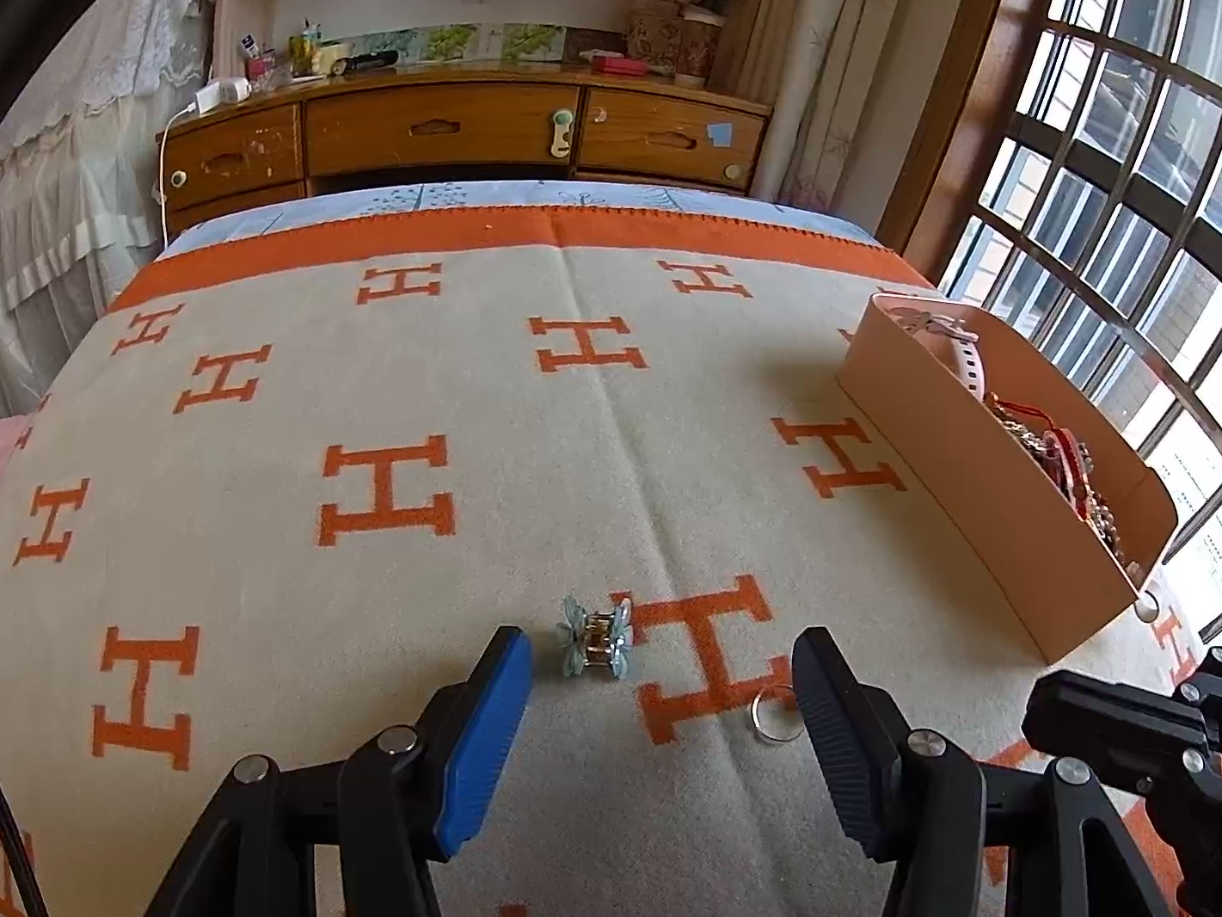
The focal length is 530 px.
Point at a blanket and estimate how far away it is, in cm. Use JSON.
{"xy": [401, 369], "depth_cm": 19.5}
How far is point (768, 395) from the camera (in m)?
0.23
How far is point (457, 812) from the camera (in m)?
0.07
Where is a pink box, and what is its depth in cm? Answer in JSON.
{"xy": [959, 480], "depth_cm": 19.0}
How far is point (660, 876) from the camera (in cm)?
10.0
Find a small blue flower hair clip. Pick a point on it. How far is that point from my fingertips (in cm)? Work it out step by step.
Where the fingertips would meet: at (654, 642), depth ≈ 13.1 cm
Small blue flower hair clip: at (593, 640), depth ≈ 13.4 cm
Forward = object depth − fingertip depth = 13.4 − 13.1 = 0.3 cm
Right of the fingertips ≈ -1.6 cm
Down from the fingertips ≈ 0.0 cm
Distance = √(forward² + right² + down²) = √(0.3² + (-1.6)² + 0.0²) = 1.6 cm
